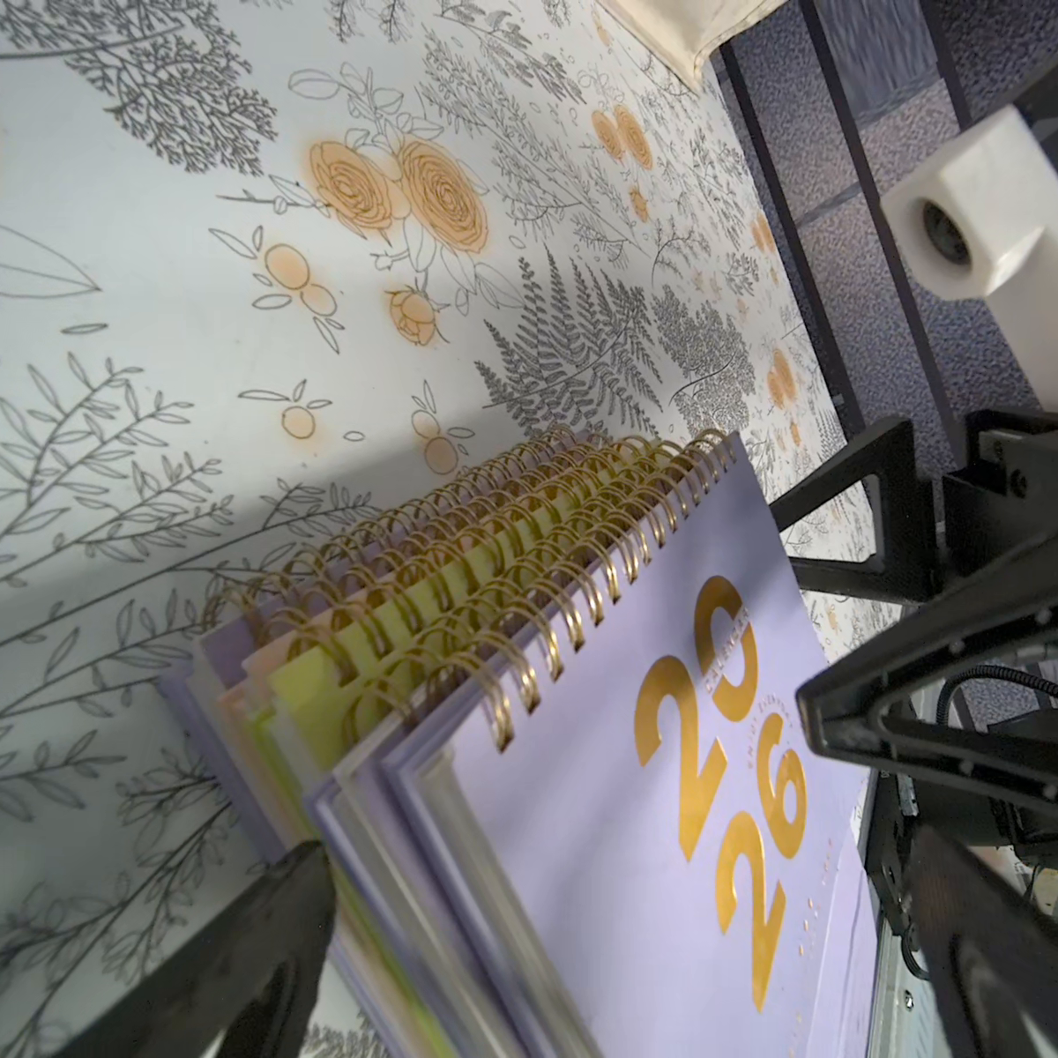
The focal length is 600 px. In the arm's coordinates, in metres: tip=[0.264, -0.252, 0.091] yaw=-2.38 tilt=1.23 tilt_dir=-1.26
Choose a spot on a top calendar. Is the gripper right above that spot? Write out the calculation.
Top calendar: pixel (589, 826)
Spot straight below the gripper: (578, 864)
Gap right in the picture ≈ 0.003 m
Gap up in the picture ≈ 0.006 m
Picture right, in the arm's axes = (cos(yaw), sin(yaw)) = (cos(-2.38), sin(-2.38)) = (-0.724, -0.690)
Picture up, in the arm's axes = (-sin(yaw), cos(yaw)) = (0.690, -0.724)
Move = gap right · picture right + gap up · picture up = 0.003 · (-0.724, -0.690) + 0.006 · (0.690, -0.724) = (0.002, -0.006) m
Goal = tip + move = (0.264, -0.252) + (0.002, -0.006) = (0.266, -0.258) m
Distance to move = √(0.002² + (-0.006)²) = 0.006 m
Lined up (within 0.02 m)? 0.006 < 0.02, so yes
